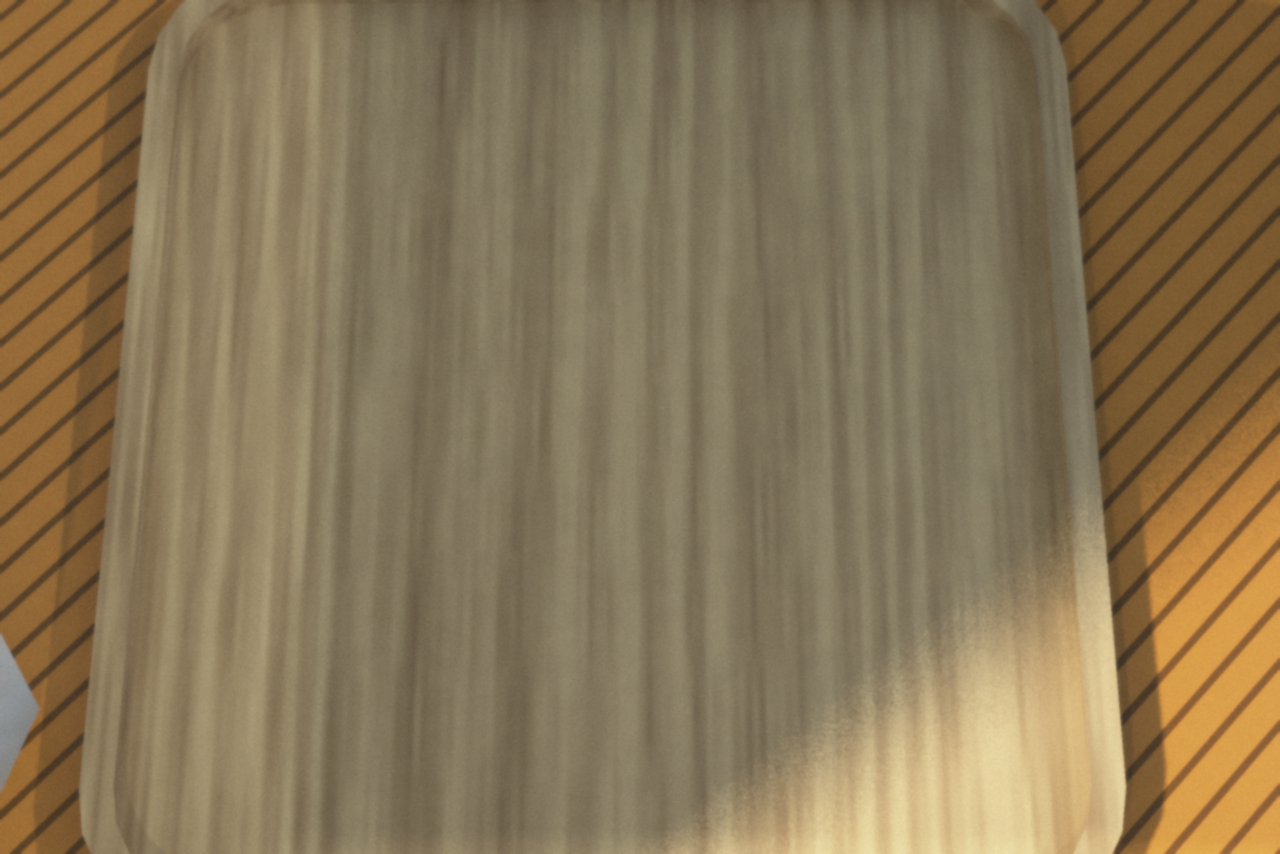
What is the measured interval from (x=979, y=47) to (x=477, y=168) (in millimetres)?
130

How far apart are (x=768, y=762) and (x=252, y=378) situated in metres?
0.154

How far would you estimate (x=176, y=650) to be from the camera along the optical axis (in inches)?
25.21

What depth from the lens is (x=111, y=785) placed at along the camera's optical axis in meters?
0.617

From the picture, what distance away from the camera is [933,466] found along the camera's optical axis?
0.660 metres

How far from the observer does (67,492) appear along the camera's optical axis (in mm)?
662

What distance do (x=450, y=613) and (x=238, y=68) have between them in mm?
160

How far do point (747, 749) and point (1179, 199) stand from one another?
18.1 centimetres

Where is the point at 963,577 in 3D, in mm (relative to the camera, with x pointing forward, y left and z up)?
(647, -74, -34)

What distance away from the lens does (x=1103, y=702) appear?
624 mm

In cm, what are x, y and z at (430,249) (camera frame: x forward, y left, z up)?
(68.8, 5.1, 4.3)

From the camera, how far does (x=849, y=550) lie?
0.651 m

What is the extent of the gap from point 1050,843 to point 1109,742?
0.025m

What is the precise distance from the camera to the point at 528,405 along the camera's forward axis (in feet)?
2.193

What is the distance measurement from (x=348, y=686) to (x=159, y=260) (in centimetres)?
11.7

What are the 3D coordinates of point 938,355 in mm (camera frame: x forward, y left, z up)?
(674, -71, 17)

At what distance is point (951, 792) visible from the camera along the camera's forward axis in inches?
24.54

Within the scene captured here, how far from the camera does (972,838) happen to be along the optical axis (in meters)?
0.618
